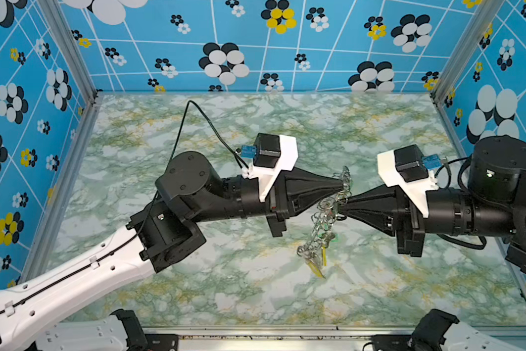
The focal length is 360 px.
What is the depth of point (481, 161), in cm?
39.0
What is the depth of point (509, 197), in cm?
39.2
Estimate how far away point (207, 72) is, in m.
1.204
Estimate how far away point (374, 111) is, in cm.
117.6
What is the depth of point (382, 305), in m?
0.814
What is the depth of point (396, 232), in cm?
48.6
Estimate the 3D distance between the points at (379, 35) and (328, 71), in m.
0.187
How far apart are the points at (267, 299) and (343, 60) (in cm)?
73.8
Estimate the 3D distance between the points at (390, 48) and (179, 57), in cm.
65.9
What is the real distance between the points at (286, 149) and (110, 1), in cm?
80.4
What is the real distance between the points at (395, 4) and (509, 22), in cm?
28.2
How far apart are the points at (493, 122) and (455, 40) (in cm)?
26.9
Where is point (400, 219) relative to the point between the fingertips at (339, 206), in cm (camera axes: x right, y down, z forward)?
6.3, 0.5, -4.9
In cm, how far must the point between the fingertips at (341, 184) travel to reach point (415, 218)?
9.5
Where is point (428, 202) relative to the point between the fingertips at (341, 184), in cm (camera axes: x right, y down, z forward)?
9.6, 1.6, -3.8
